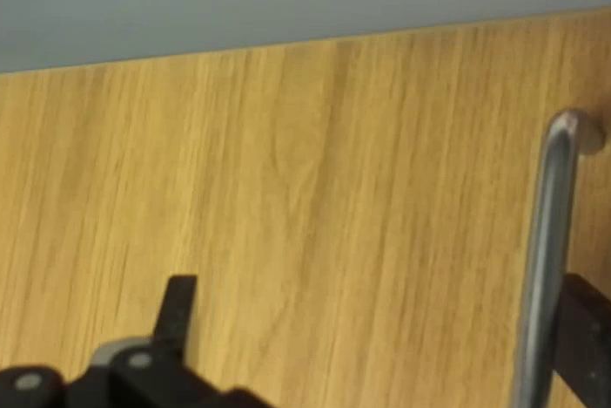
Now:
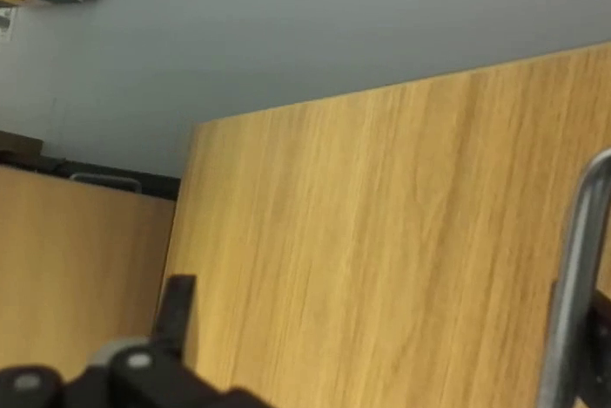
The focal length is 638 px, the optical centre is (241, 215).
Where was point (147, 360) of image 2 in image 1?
on the gripper
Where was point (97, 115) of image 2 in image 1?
out of view
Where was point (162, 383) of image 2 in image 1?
on the gripper
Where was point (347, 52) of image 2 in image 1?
[194, 40]
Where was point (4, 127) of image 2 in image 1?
out of view
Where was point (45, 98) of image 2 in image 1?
out of view
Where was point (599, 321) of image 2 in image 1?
on the gripper
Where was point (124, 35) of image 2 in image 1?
out of view
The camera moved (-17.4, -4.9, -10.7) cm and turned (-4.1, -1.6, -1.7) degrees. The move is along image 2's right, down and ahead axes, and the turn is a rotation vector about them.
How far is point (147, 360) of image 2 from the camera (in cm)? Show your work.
Same point in image 1: it moves with the camera, so can't triangulate
Estimated depth ≈ 11.5 cm
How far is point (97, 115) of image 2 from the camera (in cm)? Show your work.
Same point in image 1: out of view, so can't triangulate
Estimated depth ≈ 120.2 cm
